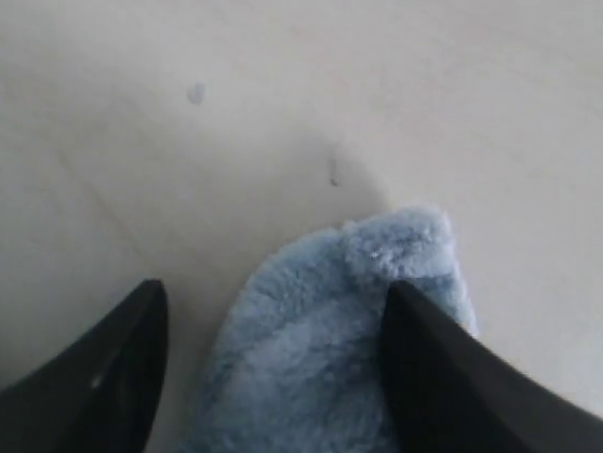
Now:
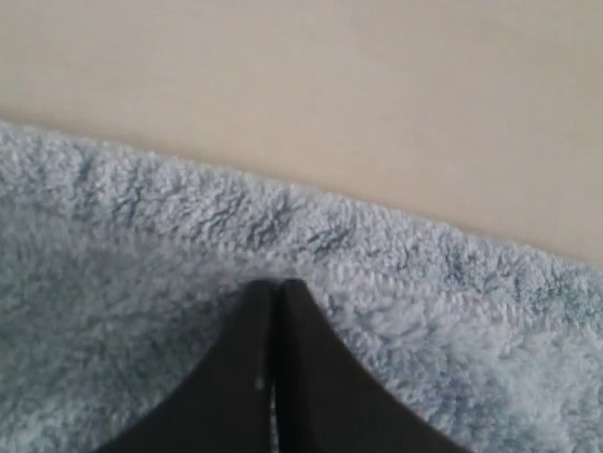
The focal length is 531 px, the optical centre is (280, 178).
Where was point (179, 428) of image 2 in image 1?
on the gripper
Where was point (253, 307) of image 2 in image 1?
on the gripper
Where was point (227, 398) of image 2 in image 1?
on the gripper
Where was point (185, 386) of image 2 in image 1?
on the gripper
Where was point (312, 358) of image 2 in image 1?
on the gripper
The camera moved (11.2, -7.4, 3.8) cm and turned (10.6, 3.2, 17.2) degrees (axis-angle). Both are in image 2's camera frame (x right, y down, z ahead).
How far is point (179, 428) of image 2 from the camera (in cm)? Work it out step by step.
In image 1: it moves with the camera, so can't triangulate
Estimated depth ~ 6.4 cm
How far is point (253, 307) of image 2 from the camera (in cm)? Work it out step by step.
In image 1: it moves with the camera, so can't triangulate
Estimated depth ~ 10.1 cm
